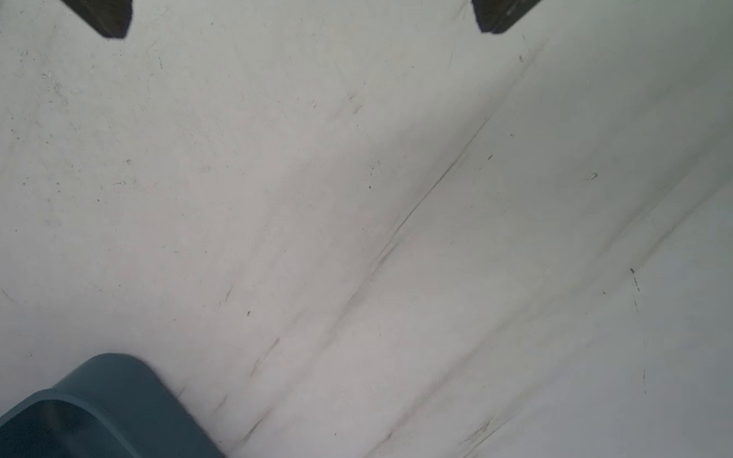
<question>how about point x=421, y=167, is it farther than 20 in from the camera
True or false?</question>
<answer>false</answer>
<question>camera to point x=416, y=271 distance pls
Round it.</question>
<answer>10 in</answer>
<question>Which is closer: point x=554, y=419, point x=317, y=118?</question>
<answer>point x=317, y=118</answer>
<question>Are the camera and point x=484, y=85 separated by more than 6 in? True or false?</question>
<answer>true</answer>
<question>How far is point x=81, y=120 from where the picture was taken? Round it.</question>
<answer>9 in</answer>
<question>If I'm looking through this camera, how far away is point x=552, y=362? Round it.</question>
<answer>11 in</answer>
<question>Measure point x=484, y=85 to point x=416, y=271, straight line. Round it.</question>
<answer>5 in</answer>
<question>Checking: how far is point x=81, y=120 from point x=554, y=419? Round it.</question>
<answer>16 in</answer>
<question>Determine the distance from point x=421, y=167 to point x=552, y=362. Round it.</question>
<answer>6 in</answer>
